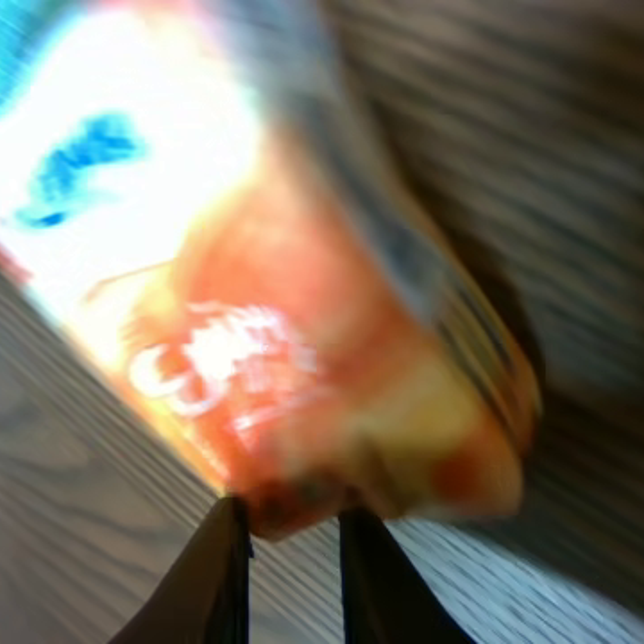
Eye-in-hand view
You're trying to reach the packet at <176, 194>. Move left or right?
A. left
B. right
A.
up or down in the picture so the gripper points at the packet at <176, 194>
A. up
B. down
A.
